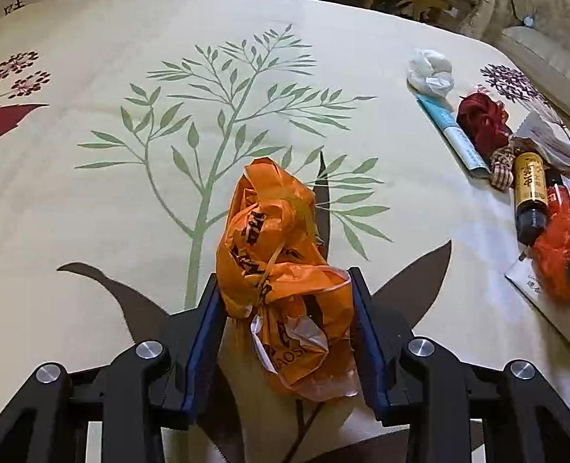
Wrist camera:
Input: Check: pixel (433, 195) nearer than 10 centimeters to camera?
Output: No.
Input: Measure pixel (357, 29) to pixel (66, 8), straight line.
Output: 38.4 centimeters.
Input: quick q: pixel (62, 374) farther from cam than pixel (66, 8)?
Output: No.
